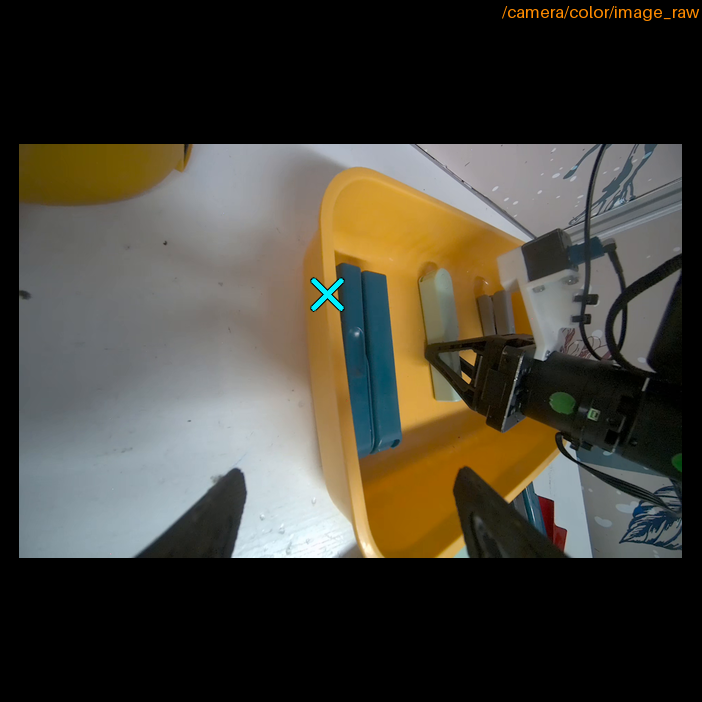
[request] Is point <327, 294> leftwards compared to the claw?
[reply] Yes.
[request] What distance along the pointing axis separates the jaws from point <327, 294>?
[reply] 6.3cm.
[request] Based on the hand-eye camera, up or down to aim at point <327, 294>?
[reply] Up.
